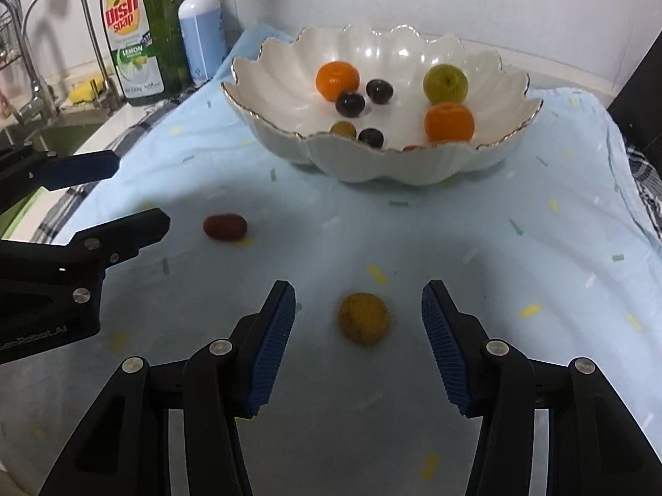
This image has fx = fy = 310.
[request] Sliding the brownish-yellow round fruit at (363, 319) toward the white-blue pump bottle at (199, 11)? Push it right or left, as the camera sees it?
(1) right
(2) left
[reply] (2) left
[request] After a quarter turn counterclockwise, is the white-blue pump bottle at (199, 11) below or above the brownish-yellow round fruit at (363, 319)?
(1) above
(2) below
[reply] (2) below
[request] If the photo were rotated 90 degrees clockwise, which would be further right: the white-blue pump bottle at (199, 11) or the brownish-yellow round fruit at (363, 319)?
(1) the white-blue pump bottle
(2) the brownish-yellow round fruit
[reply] (1) the white-blue pump bottle
